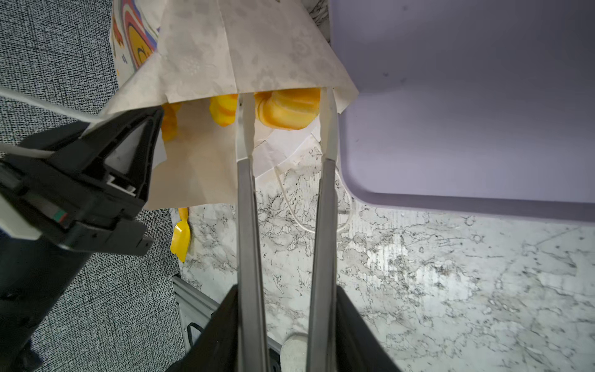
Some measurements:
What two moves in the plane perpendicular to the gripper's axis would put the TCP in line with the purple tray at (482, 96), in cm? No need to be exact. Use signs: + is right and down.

+14, -7

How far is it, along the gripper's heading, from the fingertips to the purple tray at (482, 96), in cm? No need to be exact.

9

